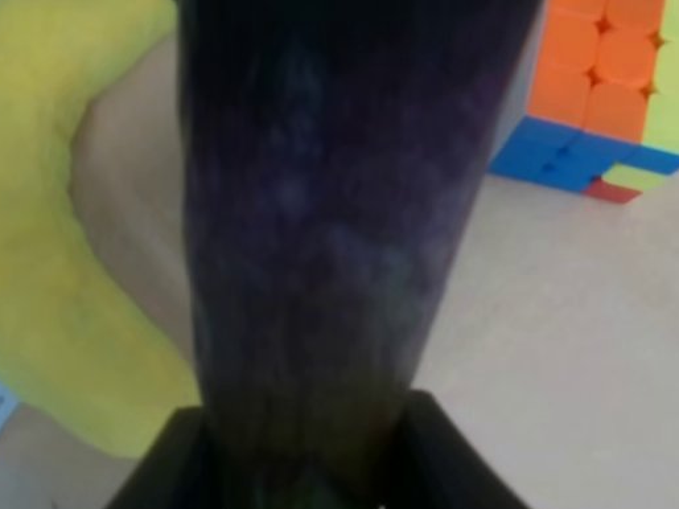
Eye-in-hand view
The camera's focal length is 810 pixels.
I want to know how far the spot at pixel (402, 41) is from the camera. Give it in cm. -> 6.5 cm
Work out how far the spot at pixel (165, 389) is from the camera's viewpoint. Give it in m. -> 0.244 m
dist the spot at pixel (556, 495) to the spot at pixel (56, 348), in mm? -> 171 mm
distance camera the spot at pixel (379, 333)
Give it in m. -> 0.088 m
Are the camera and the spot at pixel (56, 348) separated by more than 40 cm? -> no
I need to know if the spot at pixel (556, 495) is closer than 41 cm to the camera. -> yes
